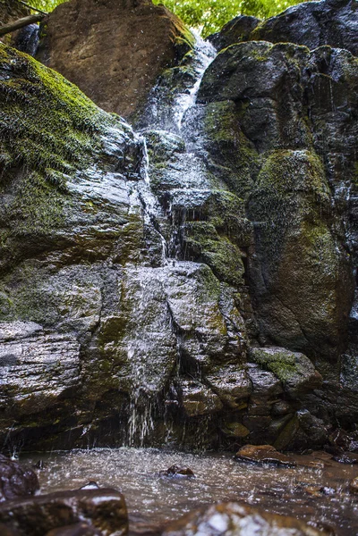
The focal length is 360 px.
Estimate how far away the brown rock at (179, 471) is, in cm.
390.2
